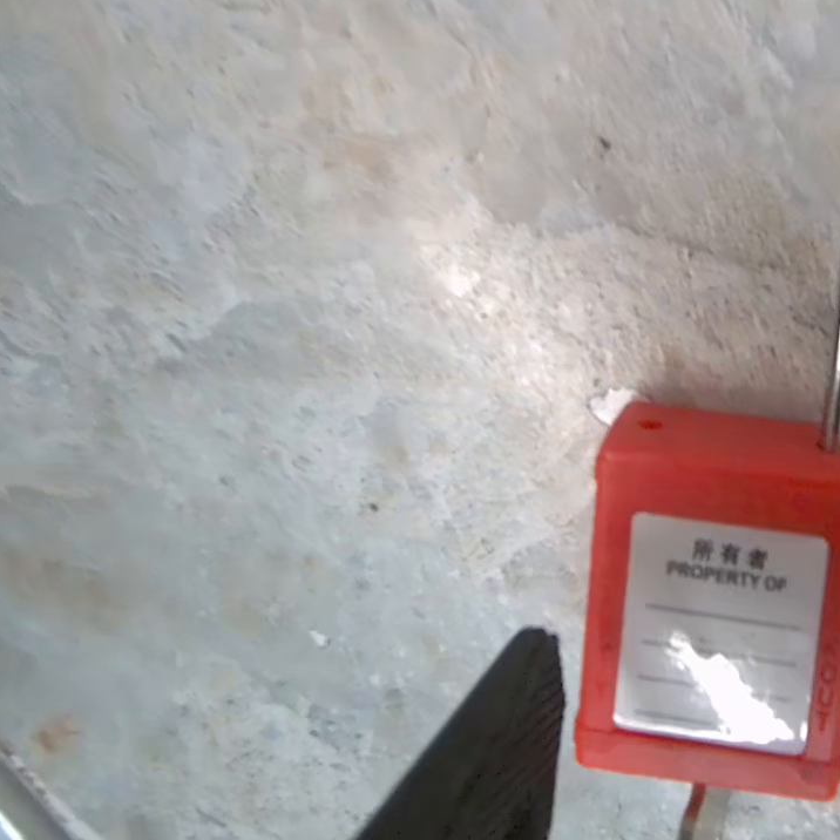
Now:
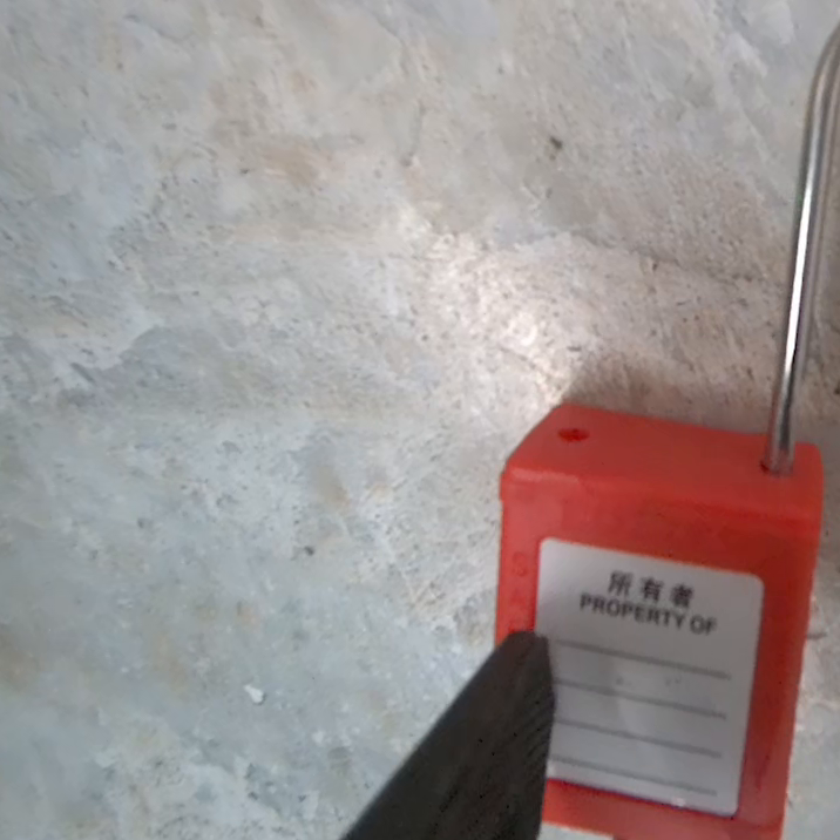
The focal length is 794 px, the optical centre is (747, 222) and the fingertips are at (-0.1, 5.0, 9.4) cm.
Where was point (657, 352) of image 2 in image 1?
[690, 331]
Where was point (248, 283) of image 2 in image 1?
[328, 264]
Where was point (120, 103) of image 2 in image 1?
[221, 103]
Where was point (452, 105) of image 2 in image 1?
[514, 108]
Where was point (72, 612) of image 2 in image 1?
[157, 561]
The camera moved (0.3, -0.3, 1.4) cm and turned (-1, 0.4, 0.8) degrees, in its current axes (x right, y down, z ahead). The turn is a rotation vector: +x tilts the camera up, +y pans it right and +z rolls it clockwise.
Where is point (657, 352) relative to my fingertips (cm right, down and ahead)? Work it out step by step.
In image 1: (690, 331)
Lens distortion: small
With the camera's turn undone = (690, 331) rotated by (1, -0.4, -0.8) degrees = (686, 318)
Disparity in y = 318 − 352 = -34 px
Pixels from centre = 318 − 222 = 96 px
Depth = (focal length × move down − pixels from centre × move ahead) ÷ disparity = (794 × (-0.3) − 96 × 1.4) ÷ (-34) = (-238.2 − 134.4) ÷ (-34) = -372.6 ÷ (-34) = 11.0 cm
Right of the camera = (x − centre x) × depth ÷ focal length = (657 − 747) × 11.0 ÷ 794 = -1.2 cm
Down from the camera = (y − centre y) × depth ÷ focal length = (352 − 222) × 11.0 ÷ 794 = 1.8 cm
From the fingertips = (right, down, depth) − fingertips = (-1.2, 1.8, 11.0) − (-0.1, 5.0, 9.4) = (-1.1, -3.2, 1.6) cm
Would closing now pinch that exact spot? no
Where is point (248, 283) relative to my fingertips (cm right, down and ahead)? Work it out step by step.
In image 1: (328, 264)
Lens distortion: small
With the camera's turn undone = (328, 264) rotated by (1, -0.4, -0.8) degrees = (322, 256)
Disparity in x = 322 − 248 = 74 px
Pixels from centre = 322 − 747 = -425 px
Depth = (focal length × move right − pixels from centre × move ahead) ÷ disparity = (794 × 0.3 − (-425) × 1.4) ÷ 74 = (238.2 − (-595)) ÷ 74 = 833.2 ÷ 74 = 11.3 cm
Right of the camera = (x − centre x) × depth ÷ focal length = (248 − 747) × 11.3 ÷ 794 = -7.1 cm
Down from the camera = (y − centre y) × depth ÷ focal length = (283 − 222) × 11.3 ÷ 794 = 0.9 cm
From the fingertips = (right, down, depth) − fingertips = (-7.1, 0.9, 11.3) − (-0.1, 5.0, 9.4) = (-7.0, -4.1, 1.9) cm
Would closing now pinch that exact spot? no
